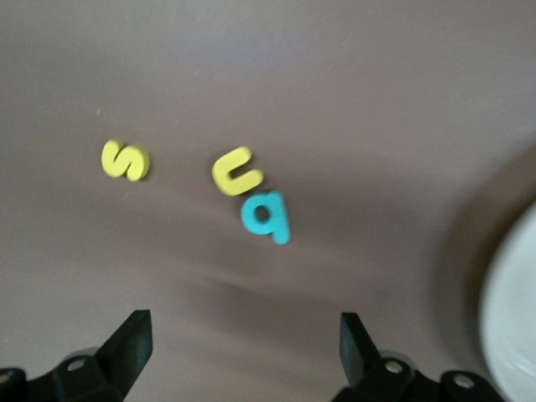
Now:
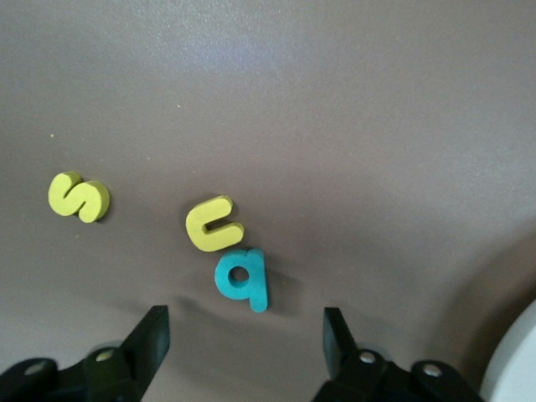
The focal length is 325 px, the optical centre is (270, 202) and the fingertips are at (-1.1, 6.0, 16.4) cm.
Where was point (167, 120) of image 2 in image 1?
[188, 88]
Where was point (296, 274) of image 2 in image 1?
[312, 208]
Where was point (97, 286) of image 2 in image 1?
[148, 234]
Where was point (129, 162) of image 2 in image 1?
[161, 126]
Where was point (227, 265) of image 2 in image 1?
[251, 206]
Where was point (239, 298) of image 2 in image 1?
[264, 233]
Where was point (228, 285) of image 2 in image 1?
[253, 222]
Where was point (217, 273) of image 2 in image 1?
[243, 213]
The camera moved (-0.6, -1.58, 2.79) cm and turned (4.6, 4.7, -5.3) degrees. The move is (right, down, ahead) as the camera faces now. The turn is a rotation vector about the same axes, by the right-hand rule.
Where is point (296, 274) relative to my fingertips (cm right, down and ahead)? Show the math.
Match in image 1: (312, 208)
Lens distortion: small
Corrected for the turn = (312, 208) rotated by (-4.6, -4.7, 5.3) degrees = (283, 237)
Parallax in y = 237 − 274 = -37 px
Pixels from centre = 237 − 202 = 35 px
Depth = (focal length × move down − pixels from centre × move ahead) ÷ parallax = (325 × (-1.58) − 35 × 2.79) ÷ (-37) = (-513.5 − 97.65) ÷ (-37) = -611.15 ÷ (-37) = 16.5 cm
Right of the camera = (x − centre x) × depth ÷ focal length = (296 − 270) × 16.5 ÷ 325 = 1.3 cm
Down from the camera = (y − centre y) × depth ÷ focal length = (274 − 202) × 16.5 ÷ 325 = 3.7 cm
Offset = (right, down, depth) − fingertips = (1.3, 3.7, 16.5) − (-1.1, 6.0, 16.4) = (2.4, -2.3, 0.1) cm
Would the fingertips close on that exact spot? no
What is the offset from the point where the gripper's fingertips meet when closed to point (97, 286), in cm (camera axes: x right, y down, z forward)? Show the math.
Match in image 1: (148, 234)
Lens distortion: small
Corrected for the turn = (148, 234) rotated by (-4.6, -4.7, 5.3) degrees = (111, 249)
Parallax in y = 249 − 286 = -37 px
Pixels from centre = 249 − 202 = 47 px
Depth = (focal length × move down − pixels from centre × move ahead) ÷ parallax = (325 × (-1.58) − 47 × 2.79) ÷ (-37) = (-513.5 − 131.13) ÷ (-37) = -644.63 ÷ (-37) = 17.4 cm
Right of the camera = (x − centre x) × depth ÷ focal length = (97 − 270) × 17.4 ÷ 325 = -9.3 cm
Down from the camera = (y − centre y) × depth ÷ focal length = (286 − 202) × 17.4 ÷ 325 = 4.5 cm
Offset = (right, down, depth) − fingertips = (-9.3, 4.5, 17.4) − (-1.1, 6.0, 16.4) = (-8.2, -1.5, 1.0) cm
Would the fingertips close on that exact spot? no
